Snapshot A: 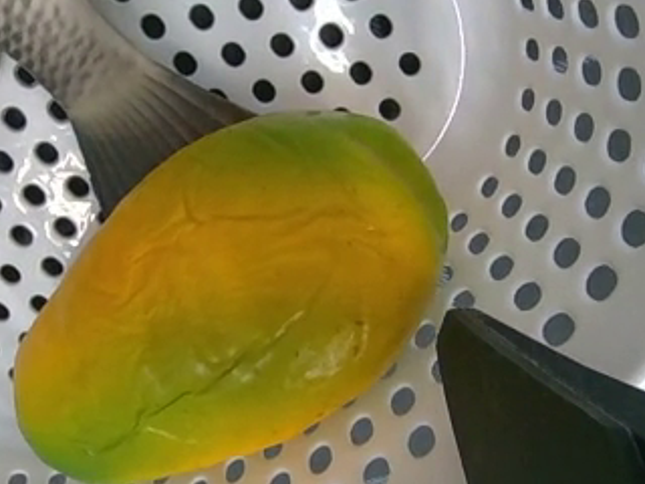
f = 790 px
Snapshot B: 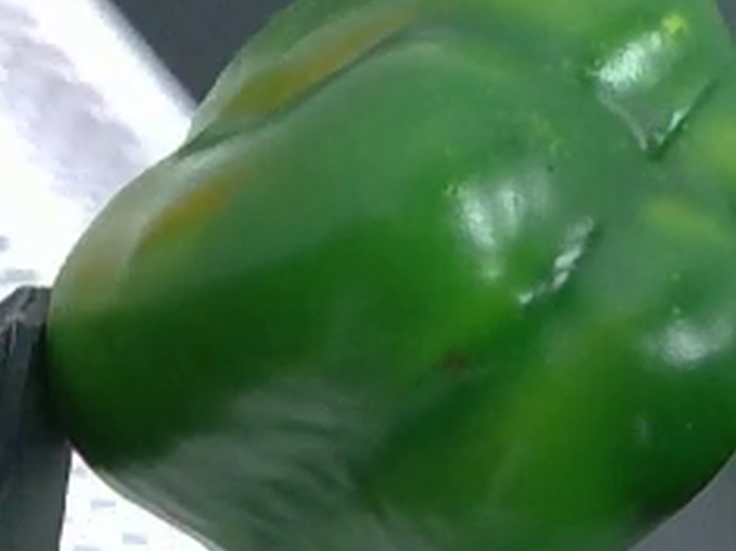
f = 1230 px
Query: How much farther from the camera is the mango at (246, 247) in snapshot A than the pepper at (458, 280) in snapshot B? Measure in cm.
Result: 5.2 cm.
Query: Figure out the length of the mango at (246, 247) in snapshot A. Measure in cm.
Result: About 10.3 cm.
